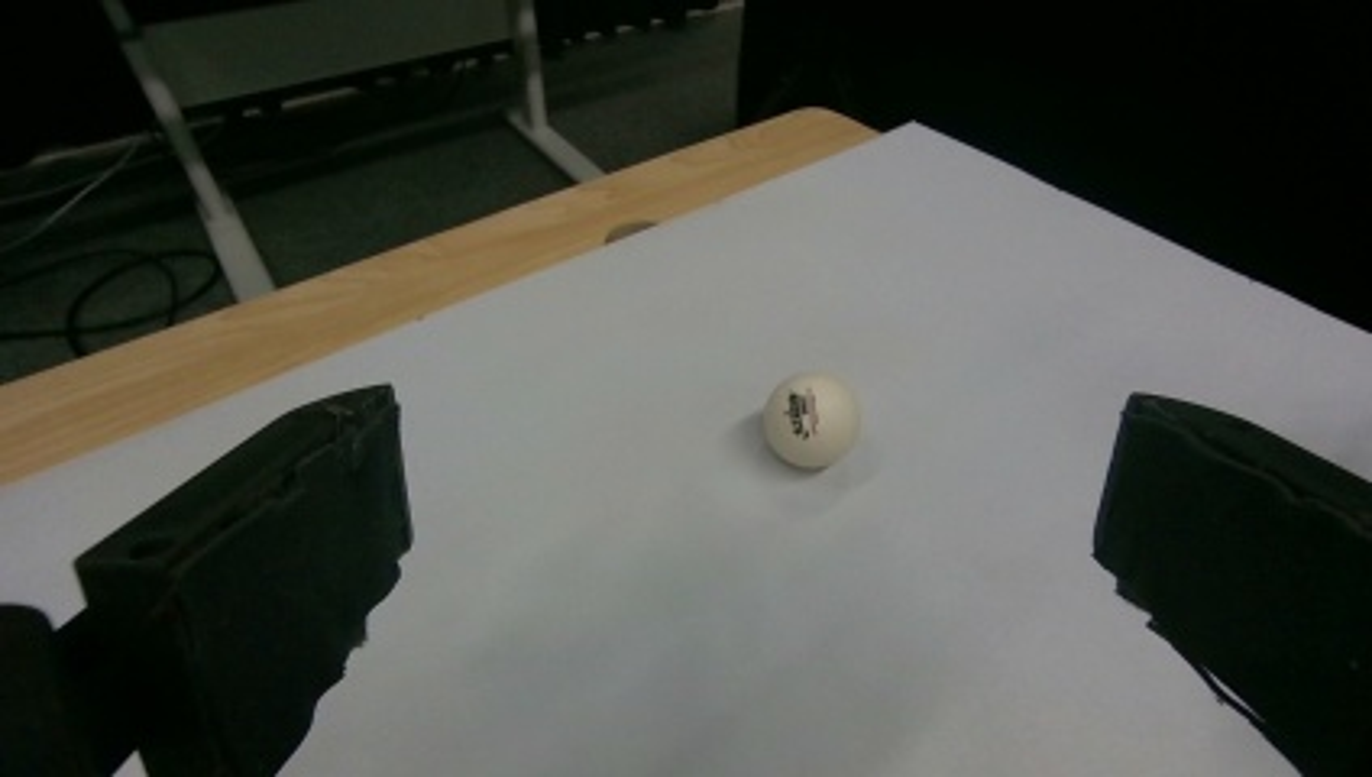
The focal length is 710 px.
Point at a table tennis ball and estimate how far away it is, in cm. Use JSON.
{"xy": [813, 419], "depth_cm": 27.8}
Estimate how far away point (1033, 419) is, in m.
0.327
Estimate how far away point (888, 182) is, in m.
0.472
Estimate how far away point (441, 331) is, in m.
0.357
